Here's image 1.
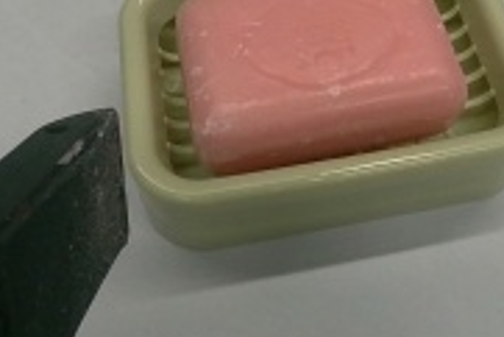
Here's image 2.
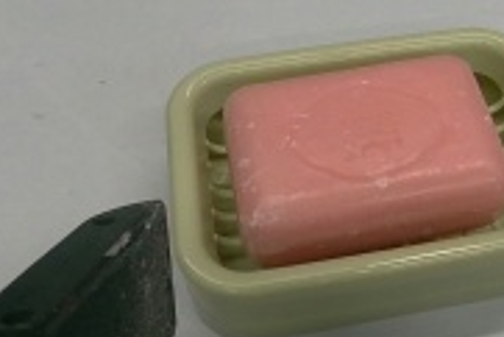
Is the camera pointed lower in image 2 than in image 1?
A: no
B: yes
A
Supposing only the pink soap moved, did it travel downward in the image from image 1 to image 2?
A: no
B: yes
B
